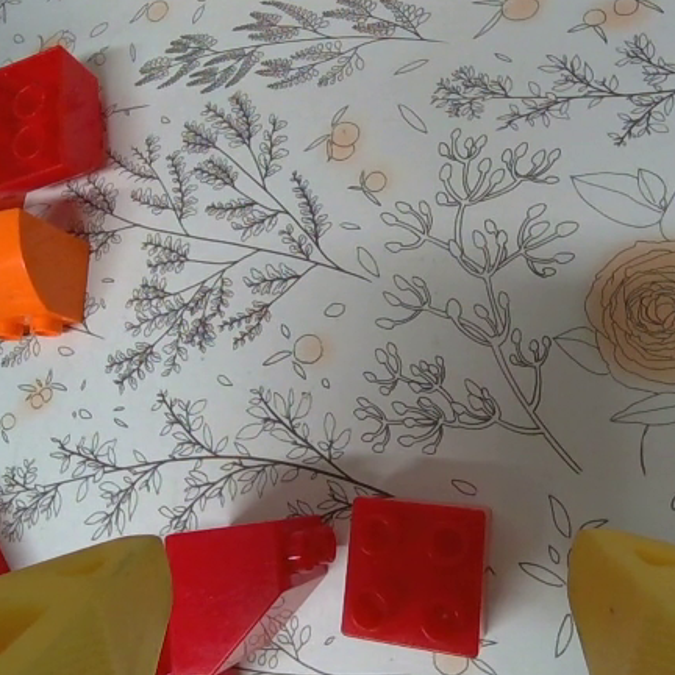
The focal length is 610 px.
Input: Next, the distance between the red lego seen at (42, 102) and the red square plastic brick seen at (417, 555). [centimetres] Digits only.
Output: 18.6
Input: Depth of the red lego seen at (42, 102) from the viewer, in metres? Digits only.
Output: 0.202
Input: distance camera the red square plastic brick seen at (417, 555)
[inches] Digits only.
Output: 5.4
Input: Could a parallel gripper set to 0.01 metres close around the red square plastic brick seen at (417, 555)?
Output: nope
